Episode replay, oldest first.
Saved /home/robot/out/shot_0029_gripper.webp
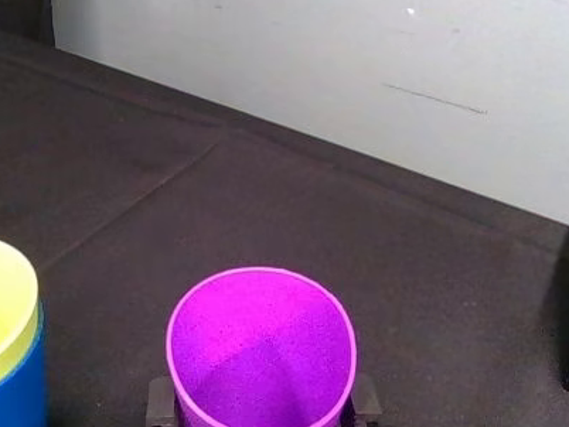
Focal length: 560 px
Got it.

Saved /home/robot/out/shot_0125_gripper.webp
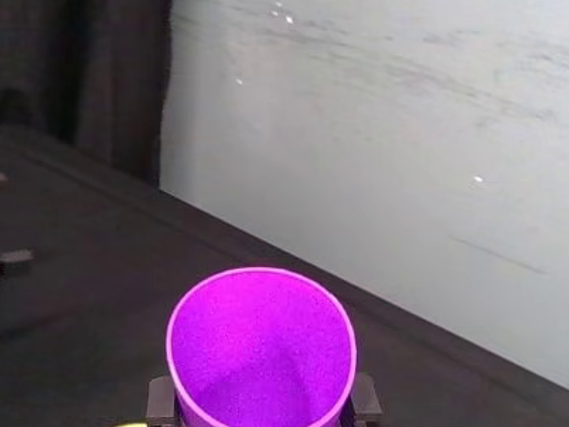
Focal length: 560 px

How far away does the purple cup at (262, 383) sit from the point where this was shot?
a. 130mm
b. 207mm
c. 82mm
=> b
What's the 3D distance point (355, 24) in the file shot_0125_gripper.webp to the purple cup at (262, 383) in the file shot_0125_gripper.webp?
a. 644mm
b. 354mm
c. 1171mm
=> a
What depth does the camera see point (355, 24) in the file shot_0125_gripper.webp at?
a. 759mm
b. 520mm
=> a
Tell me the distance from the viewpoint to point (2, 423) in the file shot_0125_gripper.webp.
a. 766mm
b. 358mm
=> b
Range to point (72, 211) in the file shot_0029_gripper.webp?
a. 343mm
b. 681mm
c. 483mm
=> a
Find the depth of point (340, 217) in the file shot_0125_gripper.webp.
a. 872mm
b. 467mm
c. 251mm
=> a
